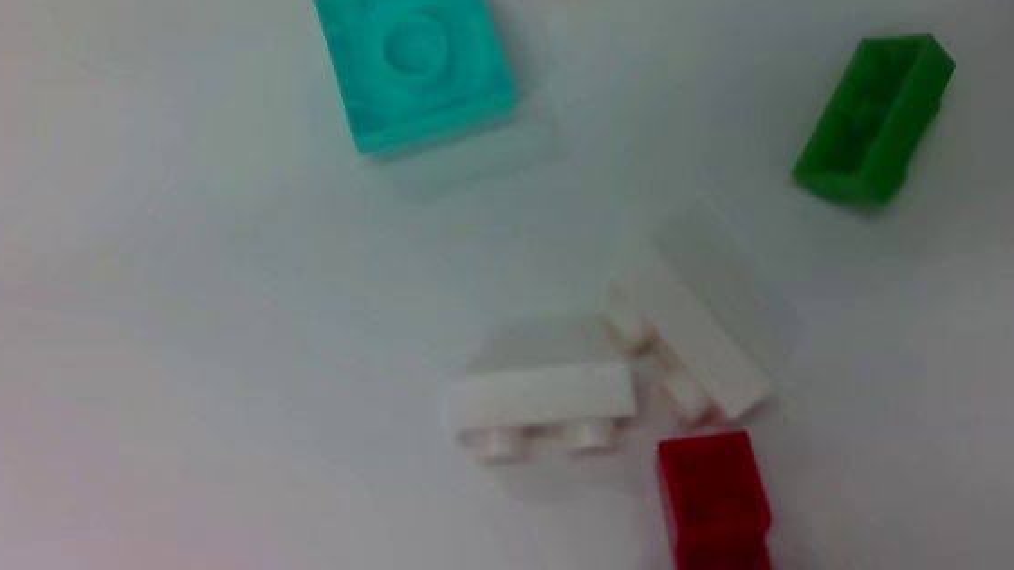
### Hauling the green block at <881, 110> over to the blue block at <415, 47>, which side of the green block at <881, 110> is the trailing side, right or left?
Right.

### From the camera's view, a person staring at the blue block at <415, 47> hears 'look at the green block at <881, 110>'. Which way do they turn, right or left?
Right.

